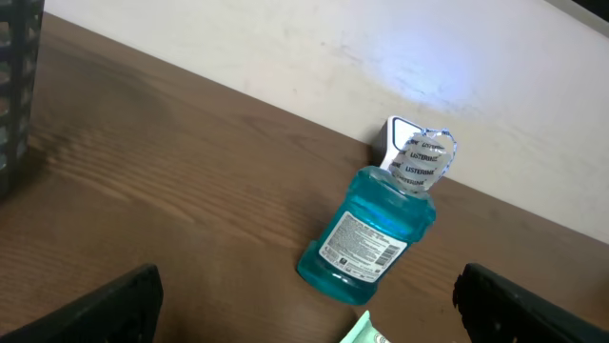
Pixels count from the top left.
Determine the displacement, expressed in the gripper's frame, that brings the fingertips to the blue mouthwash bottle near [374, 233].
5.5 centimeters right, 8.2 centimeters down, 13.2 centimeters forward
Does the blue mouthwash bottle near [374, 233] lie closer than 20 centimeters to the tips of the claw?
Yep
